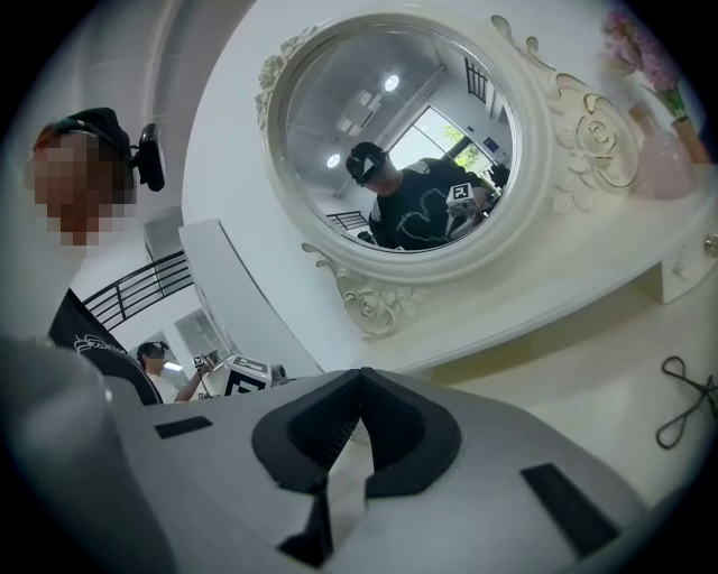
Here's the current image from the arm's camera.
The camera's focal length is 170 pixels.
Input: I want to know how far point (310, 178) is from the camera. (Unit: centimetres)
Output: 38.5 centimetres.
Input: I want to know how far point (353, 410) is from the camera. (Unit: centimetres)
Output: 9.3 centimetres.
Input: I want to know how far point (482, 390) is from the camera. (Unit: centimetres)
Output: 19.6 centimetres.
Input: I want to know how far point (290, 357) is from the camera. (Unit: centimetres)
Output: 76.4 centimetres.
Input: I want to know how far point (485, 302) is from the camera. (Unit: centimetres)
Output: 23.7 centimetres.
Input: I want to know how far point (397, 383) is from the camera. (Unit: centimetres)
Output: 8.5 centimetres.
